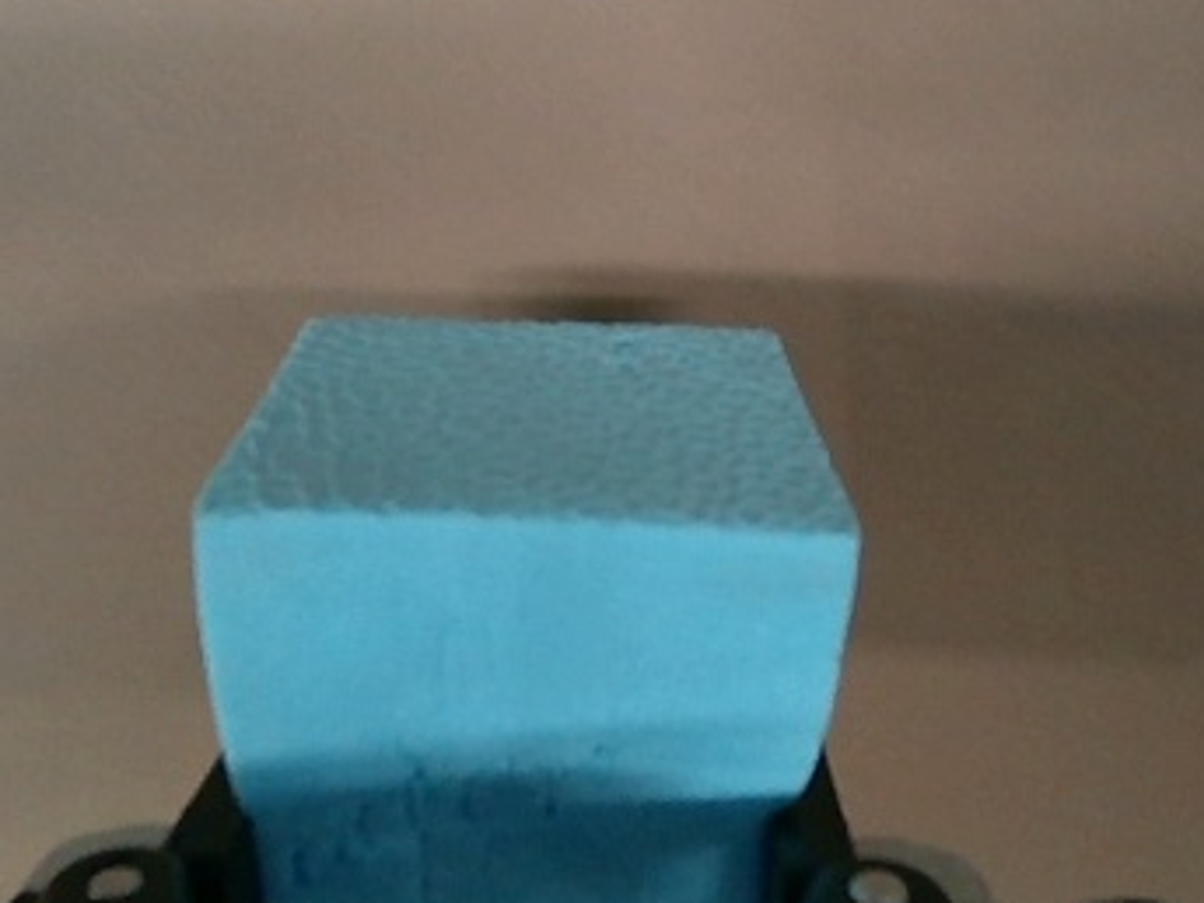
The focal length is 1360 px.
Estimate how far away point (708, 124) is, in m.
0.198
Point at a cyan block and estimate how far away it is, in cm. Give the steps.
Location: (523, 572)
Edge pixels: (210, 689), (826, 705)
Size in the image = √((826 − 210)² + (705 − 689)²) = 616 px
Physical size ≈ 5.6 cm
Distance = focal length × physical size ÷ size in the image = 1360 × 5.6 ÷ 616 = 12.4 cm
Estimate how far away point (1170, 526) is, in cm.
21.4
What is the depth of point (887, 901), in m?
0.114
